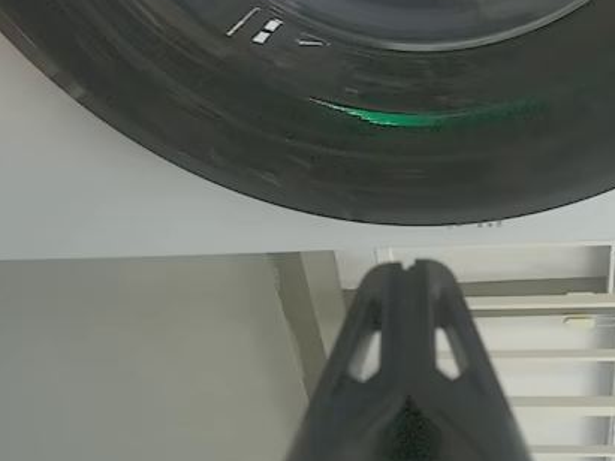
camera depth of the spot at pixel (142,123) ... 44 centimetres.
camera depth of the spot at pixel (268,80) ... 45 centimetres.
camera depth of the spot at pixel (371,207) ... 44 centimetres.
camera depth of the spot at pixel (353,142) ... 44 centimetres.
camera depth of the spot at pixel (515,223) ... 49 centimetres.
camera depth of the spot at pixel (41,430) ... 92 centimetres.
